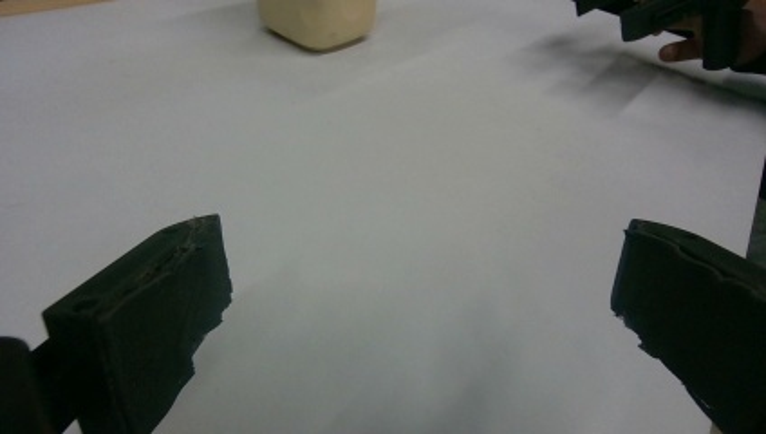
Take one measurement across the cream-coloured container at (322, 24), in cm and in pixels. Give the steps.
Actual size ≈ 8.9 cm
Edges: (266, 25), (371, 25)
Apparent size = 371 - 266 = 105 px
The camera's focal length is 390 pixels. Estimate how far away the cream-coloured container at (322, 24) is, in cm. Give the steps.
Depth = focal length * actual size / apparent size = 390 * 8.9 / 105 = 33.1 cm
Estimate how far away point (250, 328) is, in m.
0.15
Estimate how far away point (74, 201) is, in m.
0.19
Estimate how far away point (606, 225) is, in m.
0.22
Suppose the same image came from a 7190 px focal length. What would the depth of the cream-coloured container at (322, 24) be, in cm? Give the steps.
Depth = focal length * actual size / apparent size = 7190 * 8.9 / 105 = 609.4 cm
